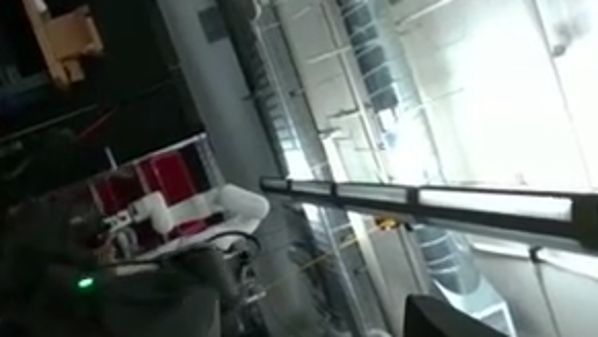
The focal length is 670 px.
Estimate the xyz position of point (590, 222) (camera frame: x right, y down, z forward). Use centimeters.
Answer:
(87.5, 16.8, 205.8)

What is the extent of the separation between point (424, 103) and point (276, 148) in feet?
4.301

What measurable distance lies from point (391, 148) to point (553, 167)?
1235mm

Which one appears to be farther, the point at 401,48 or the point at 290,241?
the point at 290,241

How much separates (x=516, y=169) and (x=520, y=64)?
0.600 meters

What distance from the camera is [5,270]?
51.2 cm

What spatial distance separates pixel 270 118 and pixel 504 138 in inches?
76.72

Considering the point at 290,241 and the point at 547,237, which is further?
the point at 290,241

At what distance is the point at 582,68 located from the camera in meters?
3.045

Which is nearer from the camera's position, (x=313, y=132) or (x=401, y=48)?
(x=401, y=48)

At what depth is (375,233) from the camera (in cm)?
499.4

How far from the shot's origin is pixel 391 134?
4382mm

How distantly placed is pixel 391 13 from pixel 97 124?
2032 millimetres

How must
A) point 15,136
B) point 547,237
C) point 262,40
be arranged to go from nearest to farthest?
point 547,237 < point 15,136 < point 262,40

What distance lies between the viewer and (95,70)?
14.762ft

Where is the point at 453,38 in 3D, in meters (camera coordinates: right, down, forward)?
(0.850, -0.720, 3.837)

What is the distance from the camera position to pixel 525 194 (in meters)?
2.442

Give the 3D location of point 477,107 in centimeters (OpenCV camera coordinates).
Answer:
(98.6, -33.0, 381.2)

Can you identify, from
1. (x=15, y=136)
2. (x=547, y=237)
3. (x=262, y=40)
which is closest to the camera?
(x=547, y=237)

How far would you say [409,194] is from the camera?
11.162 ft

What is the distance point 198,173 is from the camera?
464.5cm

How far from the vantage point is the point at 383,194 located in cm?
368.4

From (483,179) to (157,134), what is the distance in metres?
2.167
